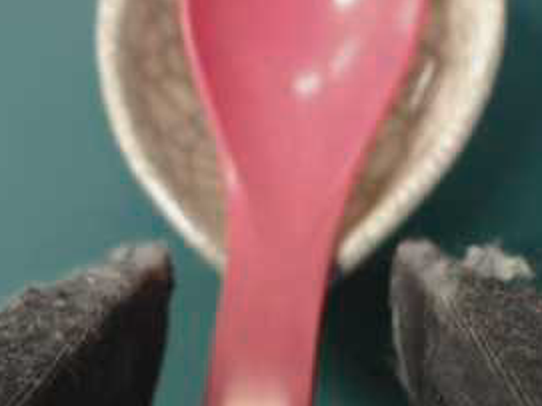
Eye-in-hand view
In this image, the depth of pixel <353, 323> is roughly 19.7 cm.
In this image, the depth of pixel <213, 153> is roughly 19.4 cm.
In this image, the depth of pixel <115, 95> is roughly 19.1 cm.
